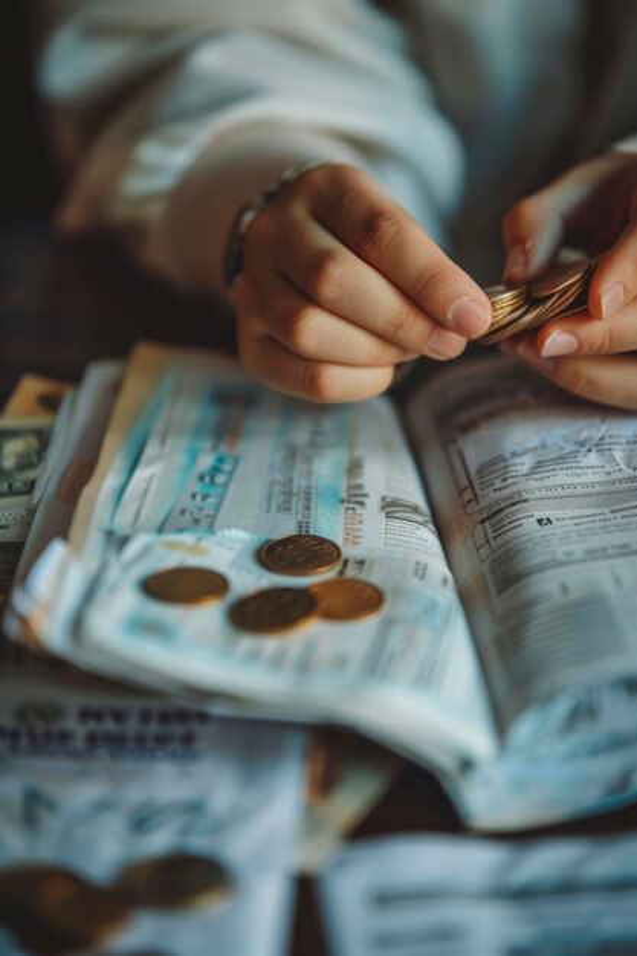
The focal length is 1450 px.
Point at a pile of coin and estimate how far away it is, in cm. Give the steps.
Location: (275, 599)
Opposite edges: (141, 587), (379, 590)
Size in pixels = √((379 − 141)² + (590 − 587)²) = 238 px
Actual size ≈ 6.3 cm
Distance = focal length × actual size ÷ size in pixels = 1450 × 6.3 ÷ 238 = 38.4 cm
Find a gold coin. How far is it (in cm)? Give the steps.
Location: (176, 883)
Opposite edges: (116, 884), (231, 883)
Size in pixels = √((231 − 116)² + (884 − 883)²) = 115 px
Actual size ≈ 2.6 cm
Distance = focal length × actual size ÷ size in pixels = 1450 × 2.6 ÷ 115 = 32.8 cm
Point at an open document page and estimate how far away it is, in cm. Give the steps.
Location: (220, 516)
Opposite edges: (101, 457), (495, 736)
Size in pixels = √((495 − 101)² + (736 − 457)²) = 483 px
Actual size ≈ 13.6 cm
Distance = focal length × actual size ÷ size in pixels = 1450 × 13.6 ÷ 483 = 40.8 cm
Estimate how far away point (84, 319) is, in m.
0.622
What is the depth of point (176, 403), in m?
0.509
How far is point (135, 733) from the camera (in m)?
0.360
